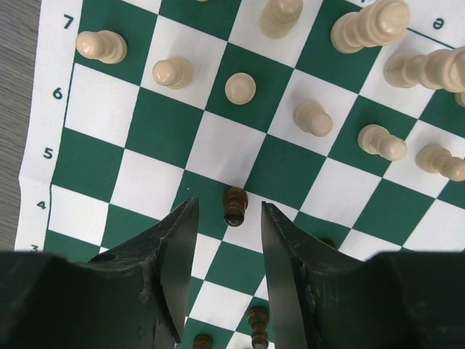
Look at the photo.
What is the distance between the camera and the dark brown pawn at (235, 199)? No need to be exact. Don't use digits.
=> Sixteen centimetres.
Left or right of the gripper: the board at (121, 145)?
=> Left.
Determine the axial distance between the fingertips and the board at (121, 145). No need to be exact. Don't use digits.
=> Four centimetres.
